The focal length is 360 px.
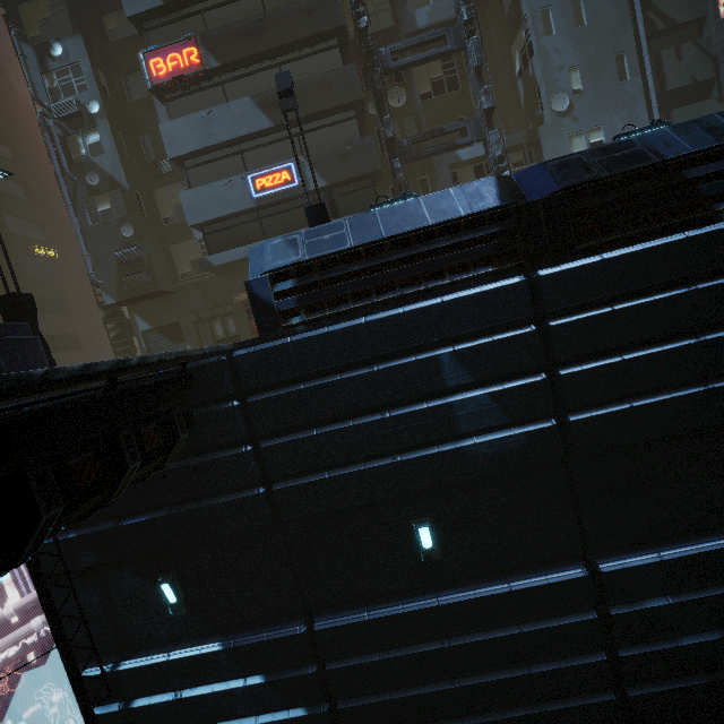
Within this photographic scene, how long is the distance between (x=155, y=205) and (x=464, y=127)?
636 inches

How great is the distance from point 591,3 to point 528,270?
2005cm

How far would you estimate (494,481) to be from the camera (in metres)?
7.35

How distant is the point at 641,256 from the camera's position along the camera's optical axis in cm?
656

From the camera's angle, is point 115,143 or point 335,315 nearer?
point 335,315

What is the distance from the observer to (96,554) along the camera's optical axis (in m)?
7.71

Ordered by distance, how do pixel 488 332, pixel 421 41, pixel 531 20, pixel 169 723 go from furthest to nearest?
1. pixel 531 20
2. pixel 421 41
3. pixel 169 723
4. pixel 488 332

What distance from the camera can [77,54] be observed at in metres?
17.3

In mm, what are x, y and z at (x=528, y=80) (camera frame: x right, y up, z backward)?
(8779, 14791, -19047)

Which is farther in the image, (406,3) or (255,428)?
(406,3)

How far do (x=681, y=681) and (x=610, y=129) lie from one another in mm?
21648

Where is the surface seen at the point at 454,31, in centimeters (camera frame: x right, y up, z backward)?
(408, 1465, -1603)

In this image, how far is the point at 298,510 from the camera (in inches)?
291

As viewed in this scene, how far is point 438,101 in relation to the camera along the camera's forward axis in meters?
19.5

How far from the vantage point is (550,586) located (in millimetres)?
7309

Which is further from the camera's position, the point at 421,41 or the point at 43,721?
the point at 421,41

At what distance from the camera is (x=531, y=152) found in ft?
62.7

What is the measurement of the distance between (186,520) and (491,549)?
6371mm

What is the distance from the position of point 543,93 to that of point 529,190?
51.2 ft

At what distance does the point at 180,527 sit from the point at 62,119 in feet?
68.9

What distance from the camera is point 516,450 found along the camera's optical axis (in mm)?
7047

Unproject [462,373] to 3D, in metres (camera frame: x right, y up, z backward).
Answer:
(1.92, -0.23, -6.94)

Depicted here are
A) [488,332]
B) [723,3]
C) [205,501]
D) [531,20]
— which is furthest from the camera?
[723,3]
